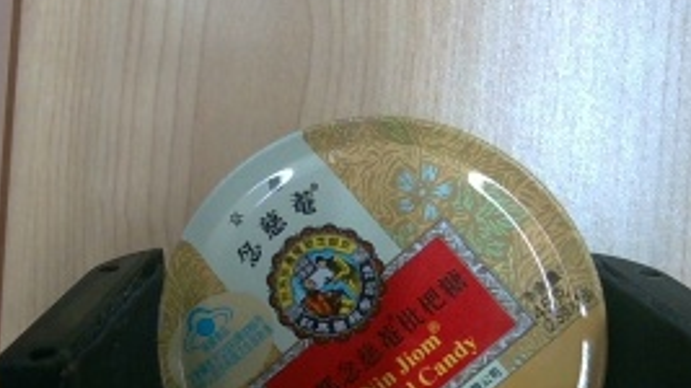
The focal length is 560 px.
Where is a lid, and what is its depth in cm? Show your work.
Pixel: (381, 345)
Edges: (161, 340), (604, 340)
Size in pixels = 604 - 161 = 443 px
Actual size: about 6.6 cm
Depth = focal length * actual size / size in pixels = 560 * 6.6 / 443 = 8.3 cm
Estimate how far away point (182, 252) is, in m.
0.085
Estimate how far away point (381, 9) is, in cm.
11.2
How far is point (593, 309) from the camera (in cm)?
8.0
